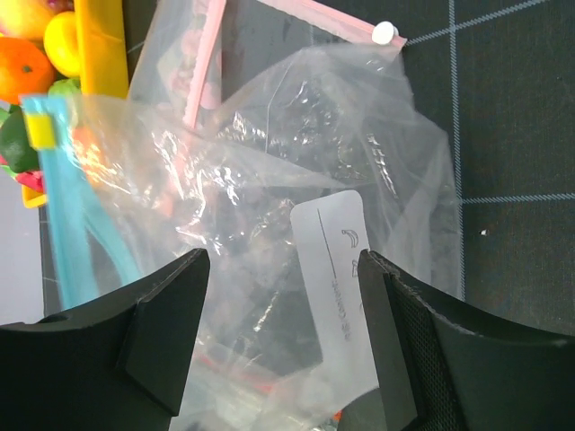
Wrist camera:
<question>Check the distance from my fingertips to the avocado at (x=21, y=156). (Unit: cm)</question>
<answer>42.2</answer>
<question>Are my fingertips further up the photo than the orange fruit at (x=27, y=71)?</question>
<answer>nope</answer>
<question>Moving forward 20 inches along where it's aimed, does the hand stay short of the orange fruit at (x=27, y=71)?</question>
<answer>nope</answer>
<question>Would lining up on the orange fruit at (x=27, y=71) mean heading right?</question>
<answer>nope</answer>
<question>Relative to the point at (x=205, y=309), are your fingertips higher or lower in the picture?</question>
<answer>higher</answer>
